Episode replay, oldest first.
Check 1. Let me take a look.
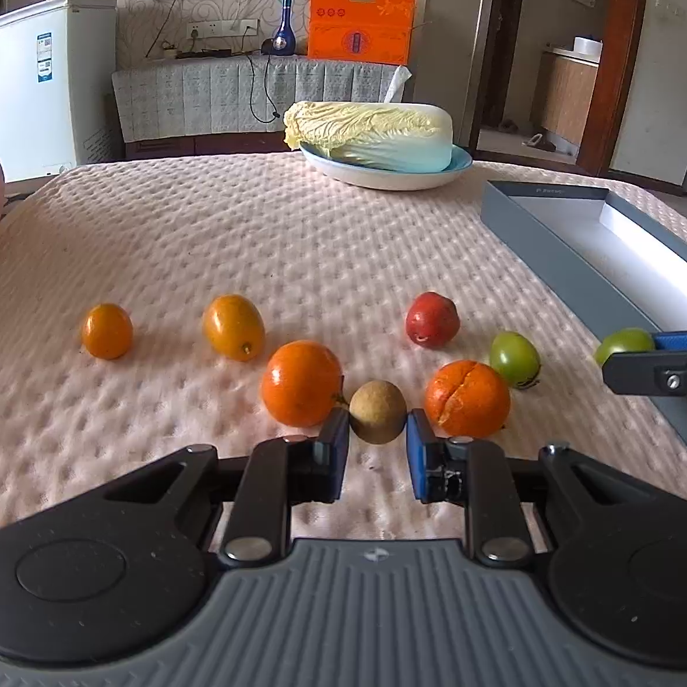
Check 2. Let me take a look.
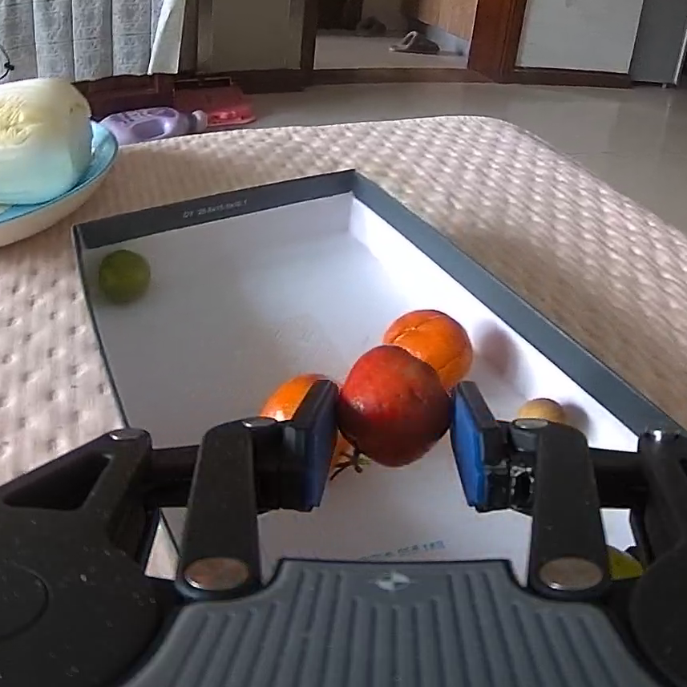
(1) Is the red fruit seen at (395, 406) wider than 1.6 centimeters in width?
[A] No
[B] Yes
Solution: [B] Yes
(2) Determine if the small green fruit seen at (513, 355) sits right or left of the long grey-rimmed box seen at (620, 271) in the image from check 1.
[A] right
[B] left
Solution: [B] left
